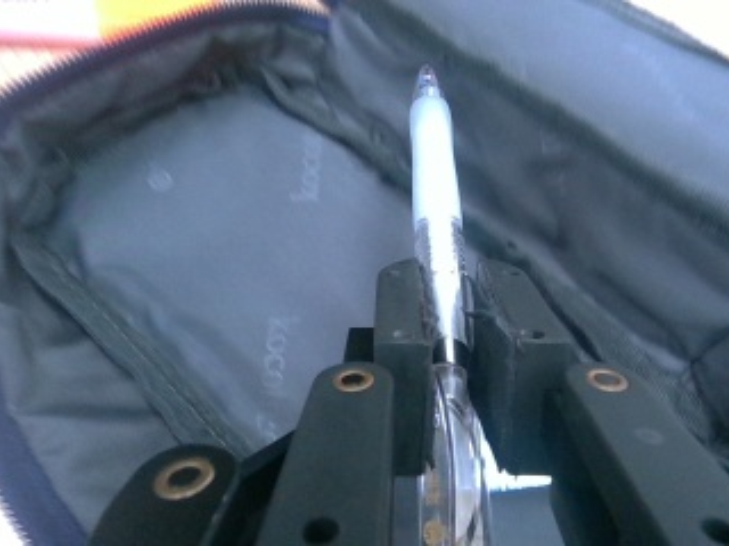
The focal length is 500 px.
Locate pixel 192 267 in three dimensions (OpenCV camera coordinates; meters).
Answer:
(-0.049, -0.002, 0.146)

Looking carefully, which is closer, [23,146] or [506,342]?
[506,342]

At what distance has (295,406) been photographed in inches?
5.10

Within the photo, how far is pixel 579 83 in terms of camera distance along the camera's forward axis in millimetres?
138

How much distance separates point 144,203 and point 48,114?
33mm

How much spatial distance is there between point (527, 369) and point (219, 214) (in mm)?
112

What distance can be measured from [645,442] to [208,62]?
0.542 feet

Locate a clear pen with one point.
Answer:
(436, 205)

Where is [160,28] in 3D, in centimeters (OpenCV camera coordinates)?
(-5.9, -7.1, 14.8)

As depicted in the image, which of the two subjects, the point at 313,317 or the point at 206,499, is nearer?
the point at 206,499

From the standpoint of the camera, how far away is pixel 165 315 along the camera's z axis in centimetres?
13.9

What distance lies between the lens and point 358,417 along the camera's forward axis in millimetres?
63

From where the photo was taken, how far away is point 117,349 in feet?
0.43

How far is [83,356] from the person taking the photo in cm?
13.4

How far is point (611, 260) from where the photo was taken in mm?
135

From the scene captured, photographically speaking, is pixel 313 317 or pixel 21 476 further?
pixel 313 317

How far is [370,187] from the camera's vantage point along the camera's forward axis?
0.527 ft

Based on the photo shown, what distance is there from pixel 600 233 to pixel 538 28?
73 millimetres
